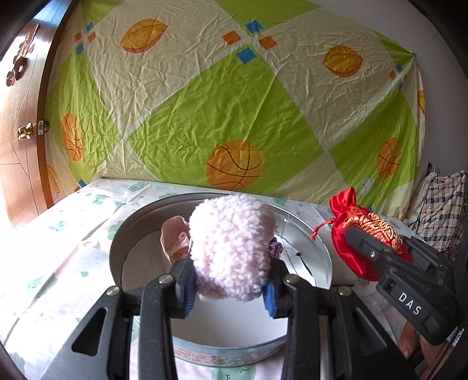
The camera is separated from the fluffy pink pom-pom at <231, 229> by 9.6 cm.
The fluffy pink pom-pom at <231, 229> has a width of 4.1 cm.
